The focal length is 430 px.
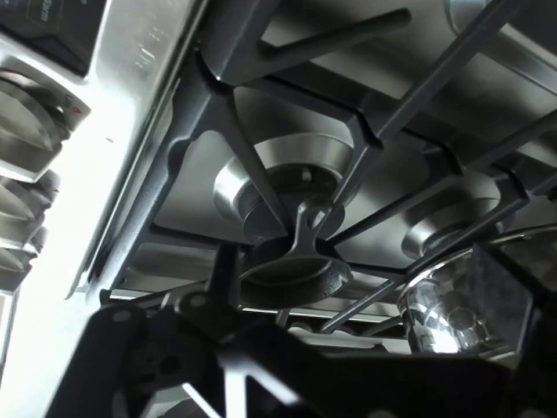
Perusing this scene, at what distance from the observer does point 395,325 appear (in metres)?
0.515

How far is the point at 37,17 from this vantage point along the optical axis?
196 mm

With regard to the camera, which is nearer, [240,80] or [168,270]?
[240,80]

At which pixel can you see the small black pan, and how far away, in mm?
(297,281), 354 mm

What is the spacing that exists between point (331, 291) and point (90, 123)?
0.702ft

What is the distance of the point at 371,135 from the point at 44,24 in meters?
0.172

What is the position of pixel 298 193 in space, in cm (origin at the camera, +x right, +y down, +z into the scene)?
(1.5, -1.2, 32.3)

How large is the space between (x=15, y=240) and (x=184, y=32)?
0.163m

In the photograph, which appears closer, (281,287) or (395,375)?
(395,375)

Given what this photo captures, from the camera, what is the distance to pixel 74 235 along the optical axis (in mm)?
293

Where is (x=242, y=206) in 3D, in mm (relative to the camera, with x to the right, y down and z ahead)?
(-30, -2, 346)

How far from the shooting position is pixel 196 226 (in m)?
0.387

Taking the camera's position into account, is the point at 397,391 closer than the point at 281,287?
Yes

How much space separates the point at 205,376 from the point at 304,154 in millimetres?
235

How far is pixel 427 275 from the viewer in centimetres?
37.4

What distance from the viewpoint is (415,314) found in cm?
38.0

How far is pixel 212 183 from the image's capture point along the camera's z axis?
34.8 centimetres

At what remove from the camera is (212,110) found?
0.201 metres
